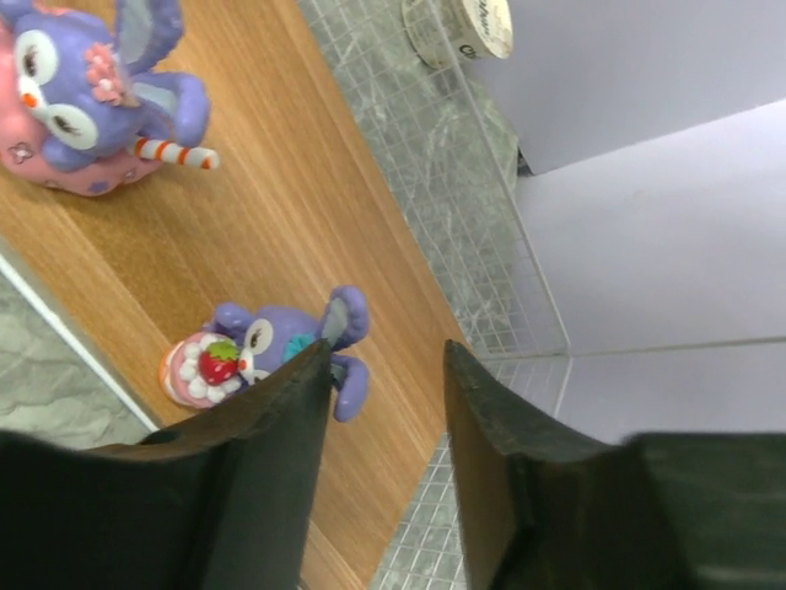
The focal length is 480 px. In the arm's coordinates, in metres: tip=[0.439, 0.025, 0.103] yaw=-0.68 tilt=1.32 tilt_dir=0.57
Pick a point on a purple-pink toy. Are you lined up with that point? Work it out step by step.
Purple-pink toy: at (241, 344)
Where the gripper would land, going straight down: (238, 373)
Gap right in the picture ≈ -0.018 m
Gap up in the picture ≈ 0.006 m
Picture right, in the arm's axes = (cos(yaw), sin(yaw)) = (cos(-0.68), sin(-0.68)) = (0.778, -0.629)
Picture up, in the arm's axes = (-sin(yaw), cos(yaw)) = (0.629, 0.778)
Move = gap right × picture right + gap up × picture up = -0.018 × (0.778, -0.629) + 0.006 × (0.629, 0.778) = (-0.010, 0.016) m
New position = tip + move = (0.439, 0.025) + (-0.010, 0.016) = (0.429, 0.041) m
Distance to move = √((-0.010)² + 0.016²) = 0.019 m
Lined up (within 0.02 m)? 0.019 < 0.02, so yes
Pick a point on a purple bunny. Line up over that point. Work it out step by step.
Purple bunny: at (89, 85)
Where the gripper would land, going straight down: (238, 373)
Gap right in the picture ≈ -0.085 m
Gap up in the picture ≈ 0.059 m
Picture right, in the arm's axes = (cos(yaw), sin(yaw)) = (cos(-0.68), sin(-0.68)) = (0.778, -0.629)
Picture up, in the arm's axes = (-sin(yaw), cos(yaw)) = (0.629, 0.778)
Move = gap right × picture right + gap up × picture up = -0.085 × (0.778, -0.629) + 0.059 × (0.629, 0.778) = (-0.029, 0.099) m
New position = tip + move = (0.439, 0.025) + (-0.029, 0.099) = (0.410, 0.124) m
Distance to move = √((-0.029)² + 0.099²) = 0.103 m
Lined up before moving (within 0.02 m)? 0.103 ≥ 0.02, so no
